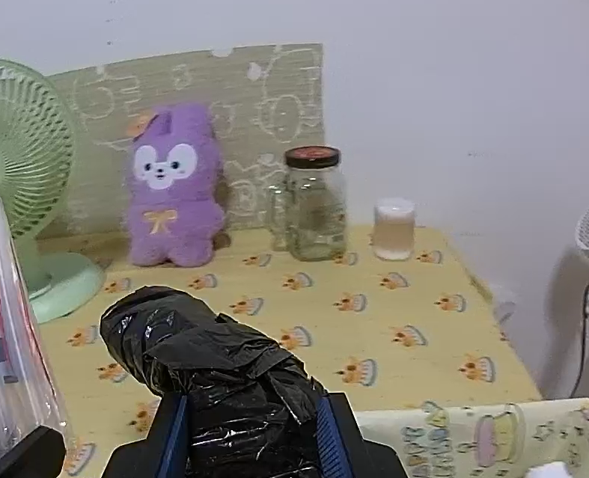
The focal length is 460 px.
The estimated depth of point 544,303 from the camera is 31.0 inches.
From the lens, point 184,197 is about 23.1 inches away.
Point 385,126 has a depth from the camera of 25.9 inches.
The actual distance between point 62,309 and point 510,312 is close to 29.4 inches.
